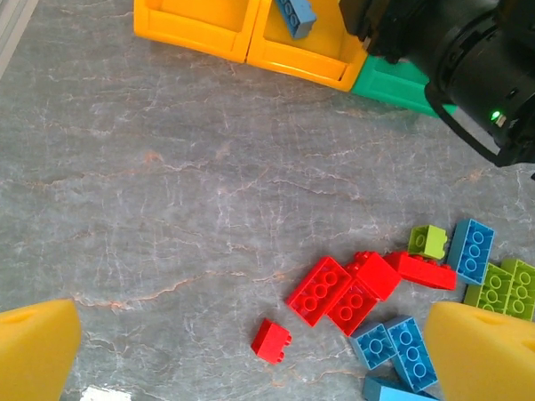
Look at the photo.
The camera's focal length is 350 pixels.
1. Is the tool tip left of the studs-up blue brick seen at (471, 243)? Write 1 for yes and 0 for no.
1
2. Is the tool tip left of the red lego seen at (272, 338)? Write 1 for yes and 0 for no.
1
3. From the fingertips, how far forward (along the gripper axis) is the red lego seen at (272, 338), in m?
About 0.156 metres.
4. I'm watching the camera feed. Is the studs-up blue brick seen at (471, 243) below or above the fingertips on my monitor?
Above.
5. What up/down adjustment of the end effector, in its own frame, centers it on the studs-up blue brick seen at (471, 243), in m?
Down: 0.148 metres.
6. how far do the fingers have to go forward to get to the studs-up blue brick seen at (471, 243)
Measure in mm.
About 252 millimetres.
